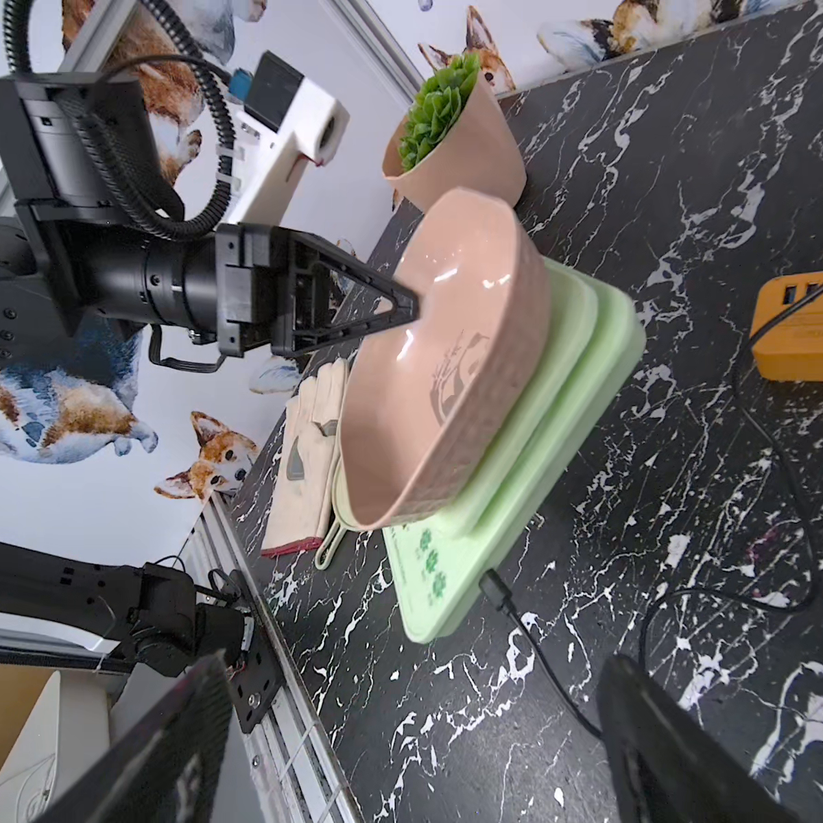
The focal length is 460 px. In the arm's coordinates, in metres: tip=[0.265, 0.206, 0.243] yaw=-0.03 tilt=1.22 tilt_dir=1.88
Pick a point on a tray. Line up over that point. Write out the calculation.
Tray: pixel (439, 371)
Going straight down, the gripper lands at: (721, 736)
Error right in the image: about -0.059 m
Error up in the image: about 0.165 m
Image right, in the arm's axes = (cos(yaw), sin(yaw)) = (cos(-0.03), sin(-0.03)) = (1.000, -0.030)
Image up, in the arm's axes = (-sin(yaw), cos(yaw)) = (0.030, 1.000)
Move = error right * image right + error up * image up = -0.059 * (1.000, -0.030) + 0.165 * (0.030, 1.000) = (-0.054, 0.167) m
Goal = tip + move = (0.265, 0.206) + (-0.054, 0.167) = (0.211, 0.373) m
Distance to move = sqrt((-0.054)^2 + 0.167^2) = 0.176 m
Lined up to begin with (within 0.02 m)? 0.176 >= 0.02, so no
